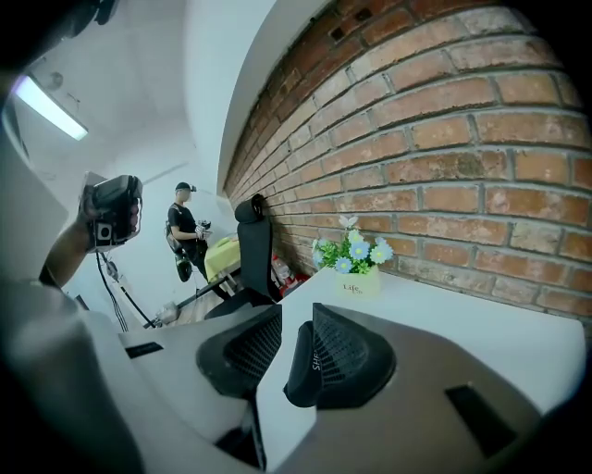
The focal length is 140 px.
Which object, the spot at pixel (343, 171) or the spot at pixel (253, 155), has more distance to the camera? Tell me briefly.

The spot at pixel (253, 155).

Does the camera see the spot at pixel (183, 143) from a shorter distance than the spot at pixel (295, 265)? (yes/no)

no

From the camera, how far is the spot at pixel (246, 261)? Tell me briefly.

The spot at pixel (246, 261) sits about 1035 mm away.

Can you tell how far the spot at pixel (386, 119) is from the camera? Tell me briefly.

200 mm from the camera.

